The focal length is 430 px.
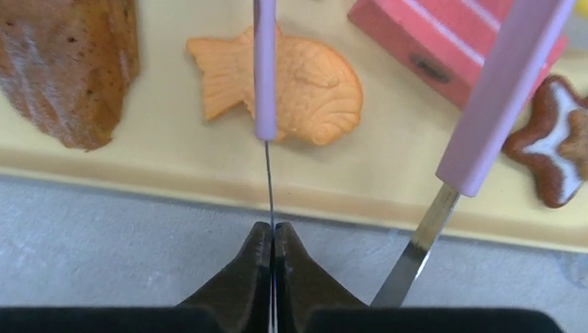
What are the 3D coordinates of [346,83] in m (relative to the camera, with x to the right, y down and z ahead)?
(0.017, -0.028, 0.147)

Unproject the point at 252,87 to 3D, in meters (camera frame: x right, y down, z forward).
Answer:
(-0.014, -0.026, 0.147)

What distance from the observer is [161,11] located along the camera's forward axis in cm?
15.0

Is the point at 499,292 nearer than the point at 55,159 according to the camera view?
No

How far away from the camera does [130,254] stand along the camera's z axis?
0.159m

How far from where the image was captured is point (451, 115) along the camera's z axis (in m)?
0.173

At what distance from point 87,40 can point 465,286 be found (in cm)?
17.3

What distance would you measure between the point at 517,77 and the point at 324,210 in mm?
79

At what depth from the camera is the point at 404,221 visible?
170 millimetres

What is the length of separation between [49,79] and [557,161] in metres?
0.185

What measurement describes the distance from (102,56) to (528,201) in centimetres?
17.3

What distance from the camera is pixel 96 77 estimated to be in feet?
0.454

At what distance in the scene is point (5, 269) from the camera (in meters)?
0.152

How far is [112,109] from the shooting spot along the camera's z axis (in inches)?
5.73

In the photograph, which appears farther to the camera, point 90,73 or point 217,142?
point 217,142

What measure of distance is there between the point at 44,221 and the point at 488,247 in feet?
0.580

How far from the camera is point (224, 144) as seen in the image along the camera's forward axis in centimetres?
15.9

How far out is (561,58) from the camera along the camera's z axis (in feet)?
0.585

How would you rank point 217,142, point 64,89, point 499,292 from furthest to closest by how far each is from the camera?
point 499,292 → point 217,142 → point 64,89

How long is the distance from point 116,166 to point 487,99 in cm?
12.2

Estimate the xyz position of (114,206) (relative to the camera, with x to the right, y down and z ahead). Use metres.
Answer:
(-0.066, 0.015, 0.156)

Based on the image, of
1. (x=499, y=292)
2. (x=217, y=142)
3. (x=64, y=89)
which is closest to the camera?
(x=64, y=89)

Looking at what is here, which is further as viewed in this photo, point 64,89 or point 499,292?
point 499,292
